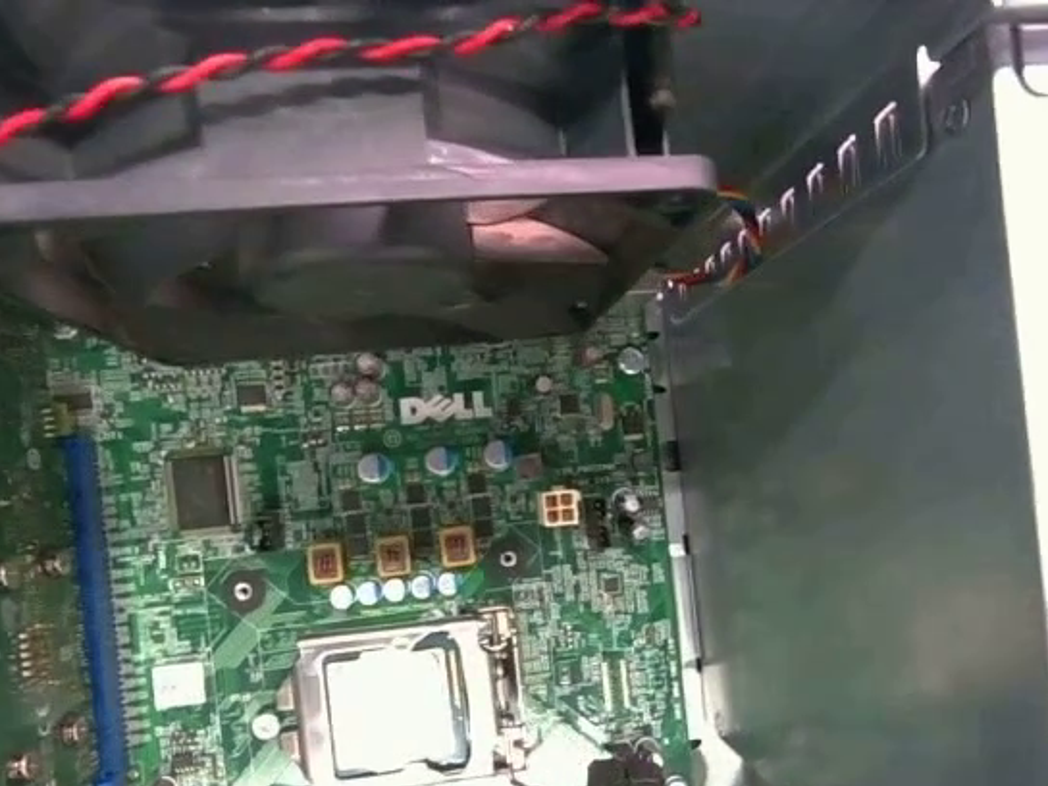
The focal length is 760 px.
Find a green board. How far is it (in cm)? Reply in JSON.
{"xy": [241, 467], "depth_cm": 21.5}
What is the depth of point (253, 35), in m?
0.08
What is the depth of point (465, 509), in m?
0.23
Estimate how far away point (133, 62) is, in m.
0.08
